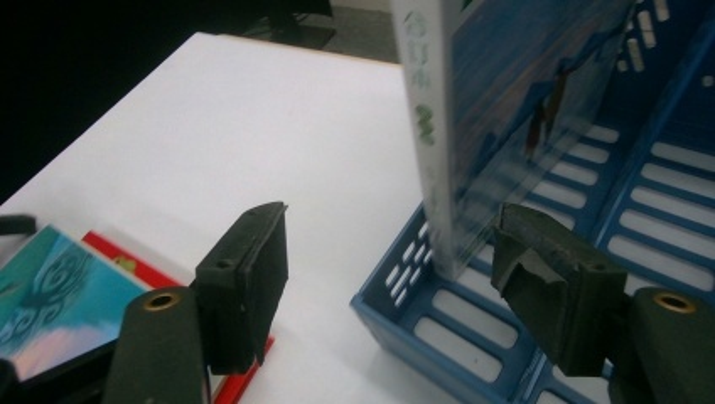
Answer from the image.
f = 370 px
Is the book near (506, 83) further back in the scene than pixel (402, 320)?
No
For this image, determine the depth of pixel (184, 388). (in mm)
I'd say 48 mm.
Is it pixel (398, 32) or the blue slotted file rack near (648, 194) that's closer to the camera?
Pixel (398, 32) is closest.
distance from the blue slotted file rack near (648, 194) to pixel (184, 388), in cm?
I'd say 32.0 cm.
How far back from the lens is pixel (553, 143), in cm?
The depth is 26.4 cm.
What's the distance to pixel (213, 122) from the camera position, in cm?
The camera is 43.6 cm from pixel (213, 122).
